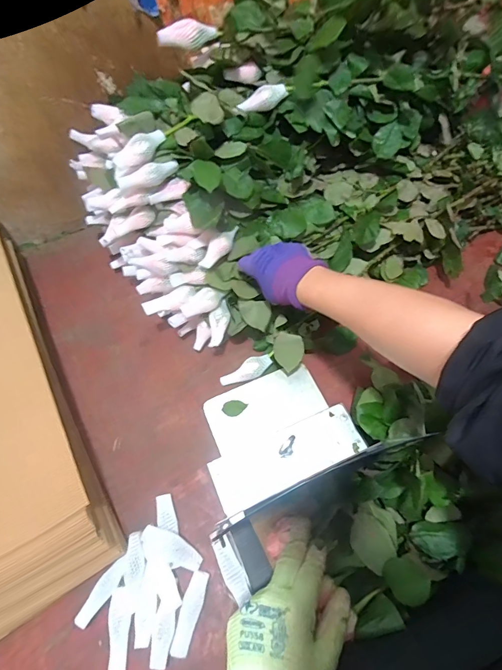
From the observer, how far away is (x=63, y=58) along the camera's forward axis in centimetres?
56.4

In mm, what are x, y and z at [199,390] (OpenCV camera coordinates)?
(-82, 90, 607)

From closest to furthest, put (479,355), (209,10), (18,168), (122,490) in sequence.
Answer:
1. (479,355)
2. (122,490)
3. (209,10)
4. (18,168)

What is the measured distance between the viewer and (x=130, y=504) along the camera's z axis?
20.45 inches

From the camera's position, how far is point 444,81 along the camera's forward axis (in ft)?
2.075

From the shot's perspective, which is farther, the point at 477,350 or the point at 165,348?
the point at 165,348

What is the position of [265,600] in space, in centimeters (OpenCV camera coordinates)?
(1.2, 23.4, 32.8)

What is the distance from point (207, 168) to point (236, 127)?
102mm

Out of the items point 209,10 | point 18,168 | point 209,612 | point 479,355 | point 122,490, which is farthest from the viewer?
point 18,168

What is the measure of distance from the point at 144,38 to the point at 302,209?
35.0 cm

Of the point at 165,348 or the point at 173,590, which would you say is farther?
the point at 165,348

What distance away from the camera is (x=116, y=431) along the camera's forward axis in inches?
22.86

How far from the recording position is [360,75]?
0.623 meters

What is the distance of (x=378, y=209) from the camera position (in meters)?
0.676

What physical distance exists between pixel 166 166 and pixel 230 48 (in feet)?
0.725

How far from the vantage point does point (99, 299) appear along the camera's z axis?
2.276 feet

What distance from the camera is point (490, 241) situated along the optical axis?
2.394 feet

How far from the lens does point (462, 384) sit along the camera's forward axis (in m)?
0.276

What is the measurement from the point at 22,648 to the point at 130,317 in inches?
18.63

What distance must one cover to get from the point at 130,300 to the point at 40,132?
299 millimetres

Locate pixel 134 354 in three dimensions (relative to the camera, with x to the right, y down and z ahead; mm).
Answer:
(-198, 33, 644)

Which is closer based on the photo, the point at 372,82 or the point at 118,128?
the point at 118,128

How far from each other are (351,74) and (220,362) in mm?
497
